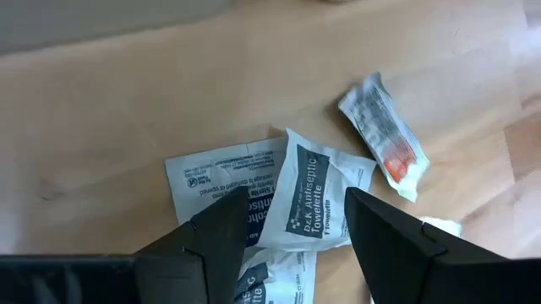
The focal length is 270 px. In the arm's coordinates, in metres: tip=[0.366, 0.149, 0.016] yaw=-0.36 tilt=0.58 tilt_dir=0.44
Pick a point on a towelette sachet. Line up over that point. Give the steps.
Towelette sachet: at (306, 203)
Spot straight below the gripper: (293, 201)
Gap right in the picture ≈ 0.006 m
Gap up in the picture ≈ -0.001 m
Picture right, in the arm's axes = (cos(yaw), sin(yaw)) = (cos(-0.36), sin(-0.36)) = (0.936, -0.352)
Picture up, in the arm's axes = (-sin(yaw), cos(yaw)) = (0.352, 0.936)
Move = gap right * picture right + gap up * picture up = 0.006 * (0.936, -0.352) + (-0.001) * (0.352, 0.936) = (0.005, -0.003) m
New position = tip + move = (0.366, 0.149) + (0.005, -0.003) = (0.371, 0.146) m
Length of the move = sqrt(0.005^2 + (-0.003)^2) = 0.006 m
Lined up before moving (within 0.02 m)? 0.006 < 0.02, so yes
